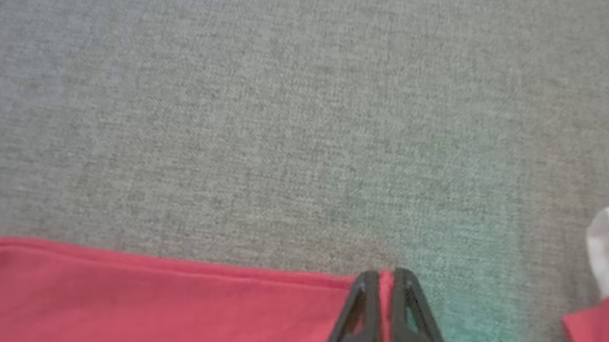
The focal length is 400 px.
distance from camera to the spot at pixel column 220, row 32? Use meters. 0.139m
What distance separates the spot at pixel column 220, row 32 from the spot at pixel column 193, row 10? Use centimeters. 1.3cm
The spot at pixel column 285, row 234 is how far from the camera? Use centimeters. 10.5cm
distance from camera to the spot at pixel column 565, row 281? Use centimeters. 9.0cm
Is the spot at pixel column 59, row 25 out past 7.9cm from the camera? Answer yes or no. yes
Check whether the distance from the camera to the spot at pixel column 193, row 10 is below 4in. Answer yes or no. no
